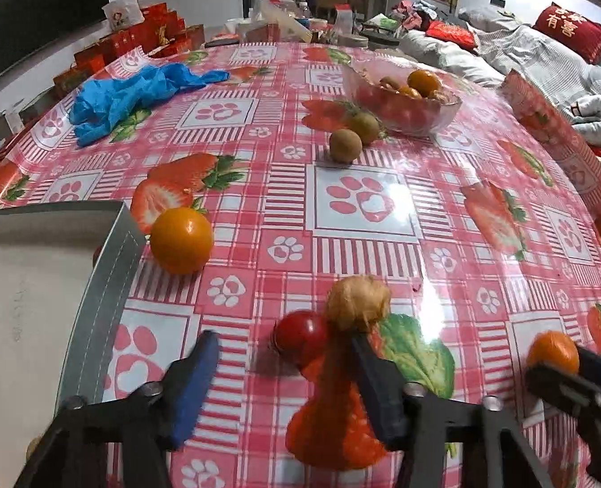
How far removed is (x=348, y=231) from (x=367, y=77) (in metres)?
0.193

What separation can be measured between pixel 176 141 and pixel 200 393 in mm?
214

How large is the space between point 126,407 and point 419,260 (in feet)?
0.526

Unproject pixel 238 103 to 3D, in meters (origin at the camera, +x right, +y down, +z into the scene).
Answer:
(-0.064, -0.153, 0.265)

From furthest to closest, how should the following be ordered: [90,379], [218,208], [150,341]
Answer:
[218,208] → [150,341] → [90,379]

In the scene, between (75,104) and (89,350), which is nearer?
(89,350)

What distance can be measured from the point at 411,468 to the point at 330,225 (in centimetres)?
13.8

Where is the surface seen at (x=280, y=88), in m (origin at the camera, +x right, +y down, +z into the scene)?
(-0.021, -0.185, 0.291)

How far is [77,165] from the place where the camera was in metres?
0.204

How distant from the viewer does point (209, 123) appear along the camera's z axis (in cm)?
23.6

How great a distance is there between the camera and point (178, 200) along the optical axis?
0.174 metres

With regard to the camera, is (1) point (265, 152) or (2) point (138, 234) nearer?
(2) point (138, 234)

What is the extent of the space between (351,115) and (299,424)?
0.875 feet

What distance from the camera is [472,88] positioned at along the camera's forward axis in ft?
1.339

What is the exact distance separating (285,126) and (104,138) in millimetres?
199

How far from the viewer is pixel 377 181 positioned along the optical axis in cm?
19.4

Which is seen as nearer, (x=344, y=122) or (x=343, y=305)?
(x=343, y=305)

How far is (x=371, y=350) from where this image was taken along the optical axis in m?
0.095

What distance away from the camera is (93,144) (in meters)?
0.226

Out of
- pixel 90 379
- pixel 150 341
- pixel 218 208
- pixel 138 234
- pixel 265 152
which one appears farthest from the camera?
pixel 265 152

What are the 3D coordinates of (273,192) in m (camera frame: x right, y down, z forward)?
(-0.018, -0.034, 0.180)

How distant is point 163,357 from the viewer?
113 mm

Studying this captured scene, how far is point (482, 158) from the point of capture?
23.8 cm
